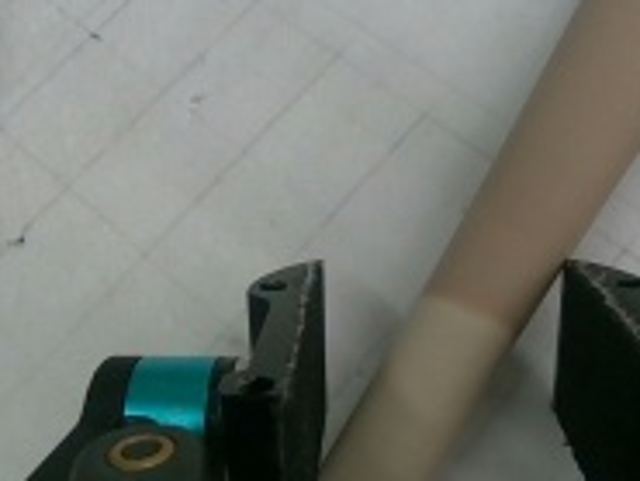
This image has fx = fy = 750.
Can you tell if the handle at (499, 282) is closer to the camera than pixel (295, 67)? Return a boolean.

true

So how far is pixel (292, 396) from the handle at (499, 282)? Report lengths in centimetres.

3.2 cm

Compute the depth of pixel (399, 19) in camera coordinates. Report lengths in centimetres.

13.4 cm

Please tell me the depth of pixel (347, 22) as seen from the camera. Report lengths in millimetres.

136 mm

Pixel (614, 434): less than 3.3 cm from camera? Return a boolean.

false

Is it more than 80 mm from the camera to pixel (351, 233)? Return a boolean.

true

